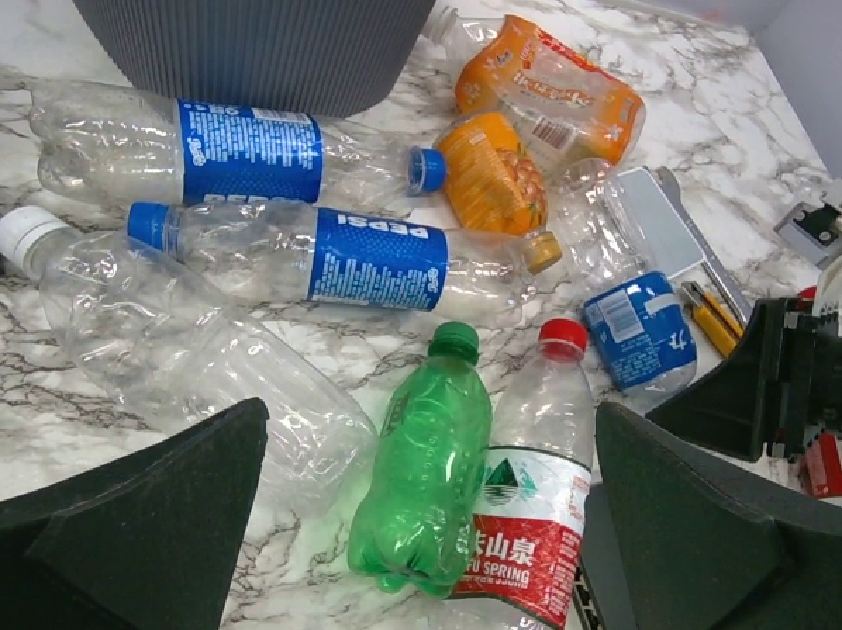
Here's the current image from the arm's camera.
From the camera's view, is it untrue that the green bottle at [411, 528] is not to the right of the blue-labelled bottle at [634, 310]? No
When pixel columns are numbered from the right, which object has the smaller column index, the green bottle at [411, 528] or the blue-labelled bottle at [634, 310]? The blue-labelled bottle
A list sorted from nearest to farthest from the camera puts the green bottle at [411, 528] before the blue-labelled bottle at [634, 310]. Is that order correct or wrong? Correct
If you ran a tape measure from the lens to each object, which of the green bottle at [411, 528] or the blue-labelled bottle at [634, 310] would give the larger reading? The blue-labelled bottle
